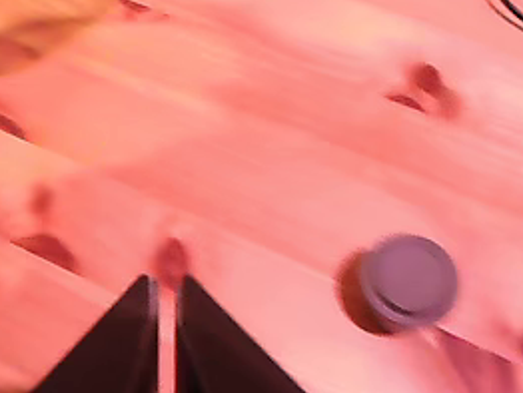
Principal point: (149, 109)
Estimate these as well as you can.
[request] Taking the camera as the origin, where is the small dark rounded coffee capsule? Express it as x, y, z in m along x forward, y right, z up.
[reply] (0.343, 0.096, -0.063)
